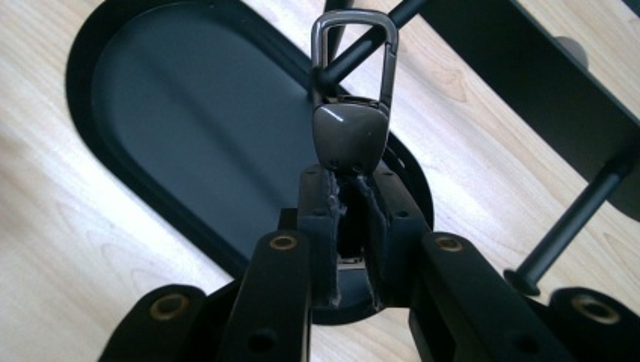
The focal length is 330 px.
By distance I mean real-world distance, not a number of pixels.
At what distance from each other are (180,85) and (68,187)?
115mm

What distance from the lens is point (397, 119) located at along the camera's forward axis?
10.86 inches

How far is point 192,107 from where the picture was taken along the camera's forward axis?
0.26 metres

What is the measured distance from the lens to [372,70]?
275 millimetres

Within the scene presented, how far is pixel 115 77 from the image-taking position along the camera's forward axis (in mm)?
251

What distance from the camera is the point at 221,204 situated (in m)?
0.26

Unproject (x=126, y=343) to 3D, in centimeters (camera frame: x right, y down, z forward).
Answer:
(-2.9, 2.4, 4.9)

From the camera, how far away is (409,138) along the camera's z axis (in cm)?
27.6

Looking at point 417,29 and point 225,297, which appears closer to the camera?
point 225,297

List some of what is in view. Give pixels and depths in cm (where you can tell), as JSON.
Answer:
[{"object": "peg", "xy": [574, 222]}, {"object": "bar", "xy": [529, 68]}, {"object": "dark metal key clasp", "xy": [352, 131], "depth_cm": 7.9}]

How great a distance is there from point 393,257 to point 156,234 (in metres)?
0.23

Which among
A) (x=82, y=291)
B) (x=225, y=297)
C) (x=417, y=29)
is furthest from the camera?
(x=417, y=29)

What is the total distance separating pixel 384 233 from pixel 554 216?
0.937 feet

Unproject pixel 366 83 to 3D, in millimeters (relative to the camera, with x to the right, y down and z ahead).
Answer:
(39, -81, 274)

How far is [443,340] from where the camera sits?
0.06m

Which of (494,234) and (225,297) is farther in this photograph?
(494,234)

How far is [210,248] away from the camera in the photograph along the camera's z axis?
10.01 inches

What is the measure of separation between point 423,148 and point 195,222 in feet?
0.64
